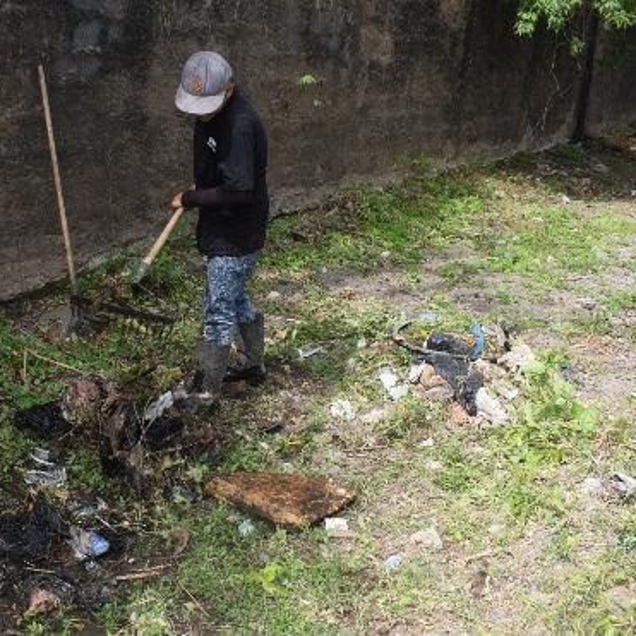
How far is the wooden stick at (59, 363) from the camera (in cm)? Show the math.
Endpoints: (24, 350), (86, 374)
Real span ≈ 37.6 cm
Span in pixels = √((86 − 24)² + (374 − 350)²) = 66 px
Focal length ≈ 870 px
Distance = focal length × real span / span in pixels = 870 × 37.6 / 66 = 495.6 cm
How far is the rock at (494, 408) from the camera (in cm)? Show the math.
Endpoints: (475, 393), (505, 423)
Real span ≈ 20.8 cm
Span in pixels = √((505 − 475)² + (423 − 393)²) = 42 px
Distance = focal length × real span / span in pixels = 870 × 20.8 / 42 = 430.9 cm
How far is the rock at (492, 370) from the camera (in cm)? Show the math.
Endpoints: (475, 370), (506, 370)
Real span ≈ 16.4 cm
Span in pixels = 506 − 475 = 31 px
Distance = focal length × real span / span in pixels = 870 × 16.4 / 31 = 460.3 cm
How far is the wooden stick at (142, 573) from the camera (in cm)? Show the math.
Endpoints: (114, 578), (168, 567)
Real span ≈ 21.4 cm
Span in pixels = √((168 − 114)² + (578 − 567)²) = 55 px
Distance = focal length × real span / span in pixels = 870 × 21.4 / 55 = 338.5 cm
